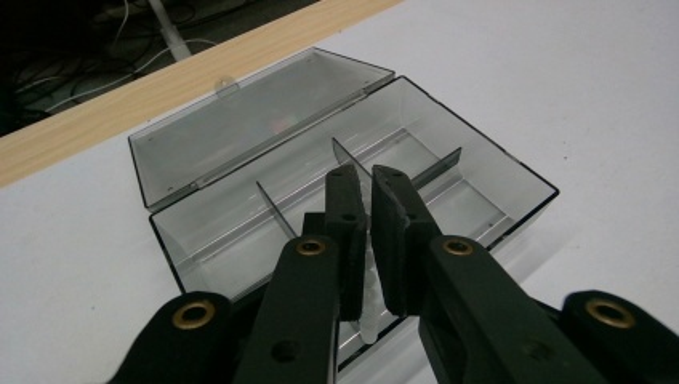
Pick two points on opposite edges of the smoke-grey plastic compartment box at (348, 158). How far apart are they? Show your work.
Actual span ≈ 19.8 cm
Opposite edges: (145, 201), (479, 132)
Apparent span = √((479 − 145)² + (201 − 132)²) = 341 px
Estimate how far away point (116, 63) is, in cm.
133.6
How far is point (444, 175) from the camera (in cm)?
23.1
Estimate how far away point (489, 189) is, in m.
0.219
